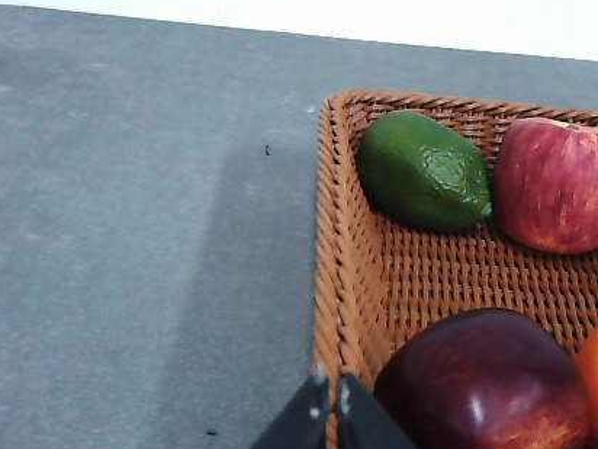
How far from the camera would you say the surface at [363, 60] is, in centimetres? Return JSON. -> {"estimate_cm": 66.2}
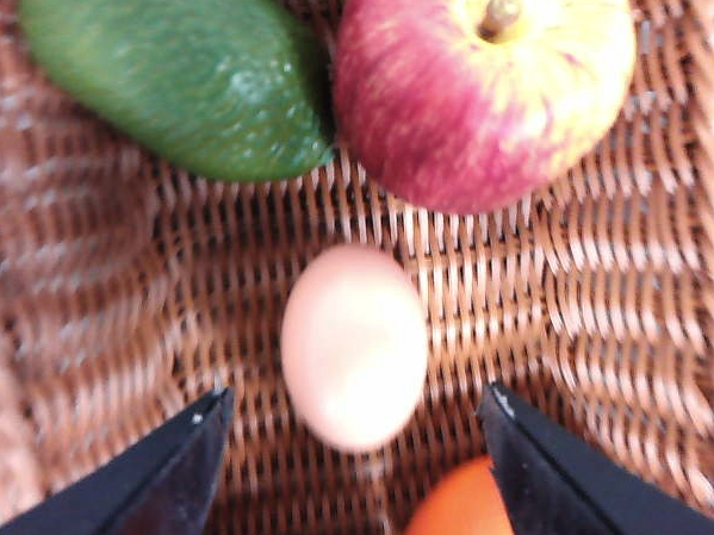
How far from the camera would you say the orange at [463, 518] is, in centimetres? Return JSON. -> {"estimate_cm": 15.2}
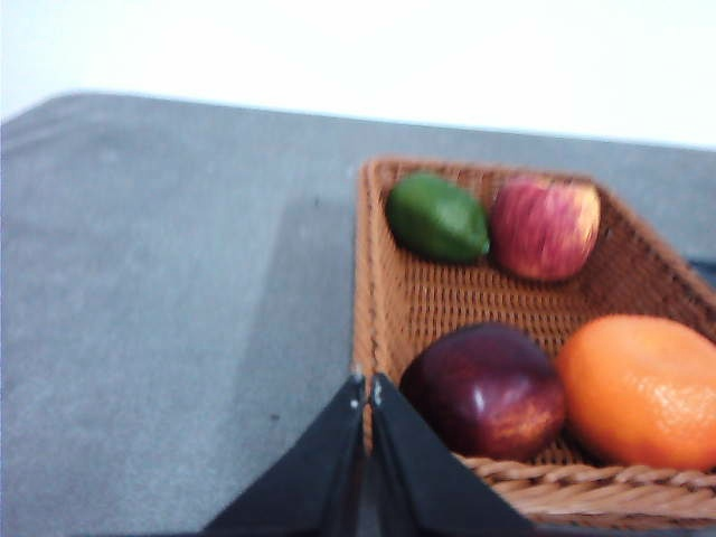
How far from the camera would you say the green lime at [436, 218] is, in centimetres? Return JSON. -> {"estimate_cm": 34.9}
